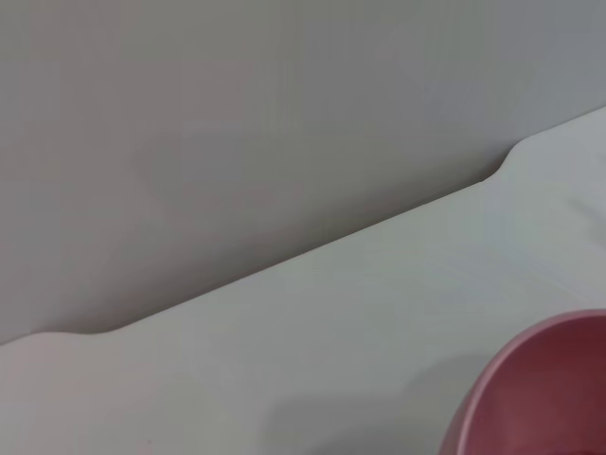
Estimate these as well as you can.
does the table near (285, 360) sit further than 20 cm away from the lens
yes
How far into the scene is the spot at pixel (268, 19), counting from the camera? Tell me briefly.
About 31.1 cm from the camera.
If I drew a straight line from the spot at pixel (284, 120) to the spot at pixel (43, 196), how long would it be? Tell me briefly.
Around 14.9 cm, point to point.
